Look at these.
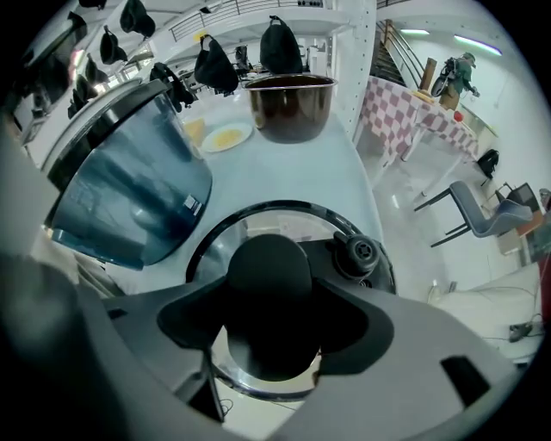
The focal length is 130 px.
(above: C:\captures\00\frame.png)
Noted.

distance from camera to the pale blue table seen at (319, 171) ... 23.4 centimetres.
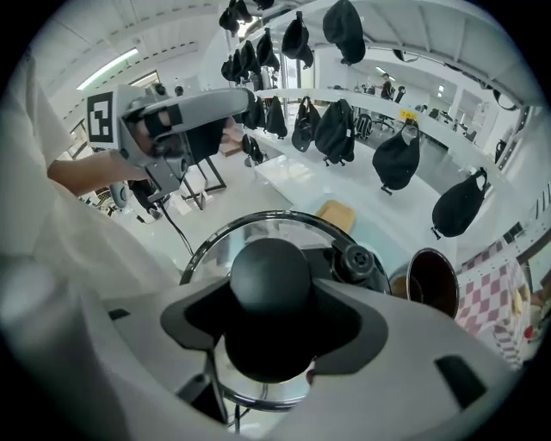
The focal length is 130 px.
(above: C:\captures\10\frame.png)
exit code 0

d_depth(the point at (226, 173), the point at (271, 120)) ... 119.9 centimetres.
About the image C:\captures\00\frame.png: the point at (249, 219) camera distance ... 17.8 centimetres.
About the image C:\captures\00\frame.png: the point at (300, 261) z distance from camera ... 9.6 centimetres.
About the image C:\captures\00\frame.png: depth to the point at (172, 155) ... 13.0 centimetres.
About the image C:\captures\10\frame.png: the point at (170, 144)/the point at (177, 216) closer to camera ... The point at (170, 144).
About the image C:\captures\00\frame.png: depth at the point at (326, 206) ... 19.9 centimetres.
